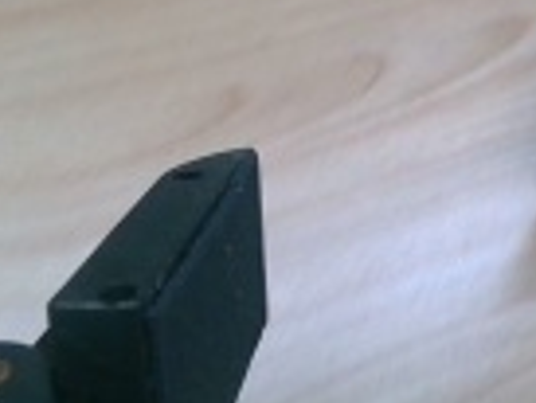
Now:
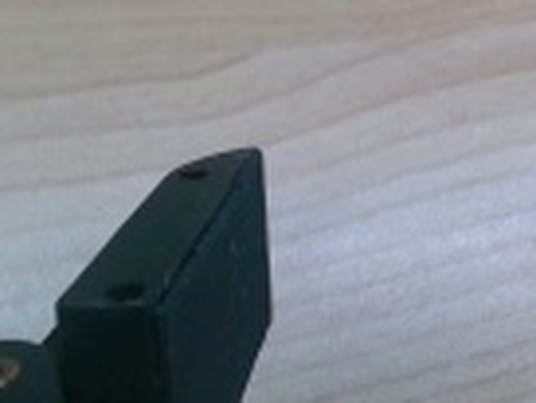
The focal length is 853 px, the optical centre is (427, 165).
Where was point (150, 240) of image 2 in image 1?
on the gripper
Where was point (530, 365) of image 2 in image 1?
out of view
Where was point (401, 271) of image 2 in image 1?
out of view
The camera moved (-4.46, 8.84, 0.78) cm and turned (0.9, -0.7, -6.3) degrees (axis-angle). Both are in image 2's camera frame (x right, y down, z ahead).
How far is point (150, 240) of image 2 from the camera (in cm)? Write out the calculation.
In image 1: it moves with the camera, so can't triangulate
Estimated depth ≈ 7.7 cm
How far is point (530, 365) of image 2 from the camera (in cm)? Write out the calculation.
In image 1: out of view, so can't triangulate
Estimated depth ≈ 14.8 cm
